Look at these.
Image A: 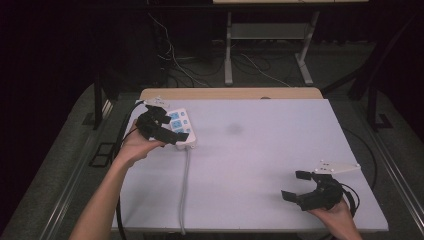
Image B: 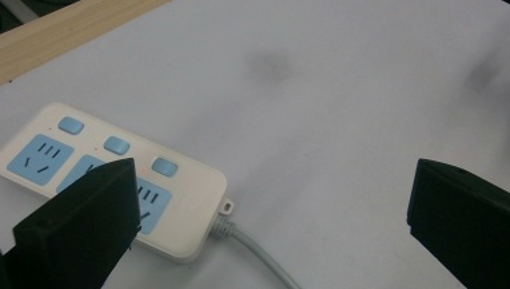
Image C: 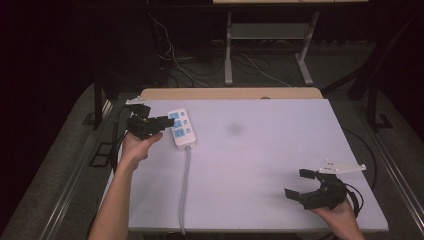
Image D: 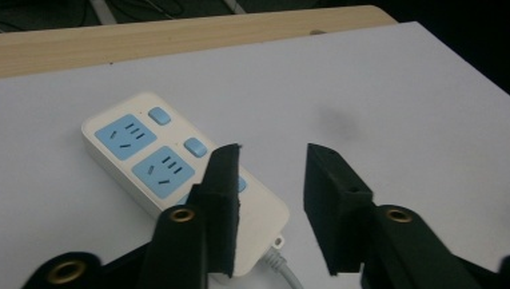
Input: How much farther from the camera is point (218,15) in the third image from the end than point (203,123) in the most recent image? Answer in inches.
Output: 2.8 inches
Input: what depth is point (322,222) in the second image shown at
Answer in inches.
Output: 9.7 inches
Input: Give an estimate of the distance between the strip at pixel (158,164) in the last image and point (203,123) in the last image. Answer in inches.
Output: 3.3 inches
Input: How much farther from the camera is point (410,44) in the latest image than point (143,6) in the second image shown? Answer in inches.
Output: 5.7 inches
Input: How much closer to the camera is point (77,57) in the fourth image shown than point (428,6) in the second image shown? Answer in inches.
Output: 4.2 inches
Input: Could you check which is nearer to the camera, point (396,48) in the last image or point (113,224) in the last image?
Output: Point (113,224) in the last image
